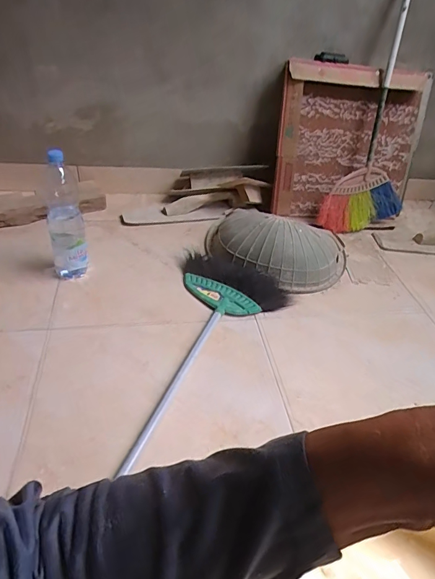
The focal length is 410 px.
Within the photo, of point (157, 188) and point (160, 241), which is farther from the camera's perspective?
point (157, 188)

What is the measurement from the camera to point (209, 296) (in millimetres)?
1068

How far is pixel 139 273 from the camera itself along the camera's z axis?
110.1 cm

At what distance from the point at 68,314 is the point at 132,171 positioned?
711mm

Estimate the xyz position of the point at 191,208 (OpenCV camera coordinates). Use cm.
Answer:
(-9.1, -28.1, 141.1)

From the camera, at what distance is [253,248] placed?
113.4cm

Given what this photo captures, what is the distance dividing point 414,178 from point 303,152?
669 mm

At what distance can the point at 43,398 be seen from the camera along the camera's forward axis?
806 mm

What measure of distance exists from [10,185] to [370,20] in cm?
142.0

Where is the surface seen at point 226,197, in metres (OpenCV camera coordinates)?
(0.033, -0.331, 1.444)

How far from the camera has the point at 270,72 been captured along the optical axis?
61.81 inches

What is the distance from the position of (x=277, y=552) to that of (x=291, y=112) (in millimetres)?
1432

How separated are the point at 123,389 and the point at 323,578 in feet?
1.851

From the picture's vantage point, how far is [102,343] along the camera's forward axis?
920 millimetres

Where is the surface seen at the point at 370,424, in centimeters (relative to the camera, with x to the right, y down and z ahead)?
(6.5, 5.7, 17.1)

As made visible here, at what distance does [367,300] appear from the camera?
114.5 centimetres

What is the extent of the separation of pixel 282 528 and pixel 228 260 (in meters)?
0.993

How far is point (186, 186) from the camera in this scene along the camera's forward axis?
1454 millimetres

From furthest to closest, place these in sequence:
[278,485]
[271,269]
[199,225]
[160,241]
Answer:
[199,225] > [160,241] > [271,269] > [278,485]

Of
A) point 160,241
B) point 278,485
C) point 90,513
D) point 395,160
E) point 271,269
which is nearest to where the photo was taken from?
point 278,485

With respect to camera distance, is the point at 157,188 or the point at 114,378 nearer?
the point at 114,378

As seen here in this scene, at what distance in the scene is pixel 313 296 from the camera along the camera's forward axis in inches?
44.51

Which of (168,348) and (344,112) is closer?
(168,348)
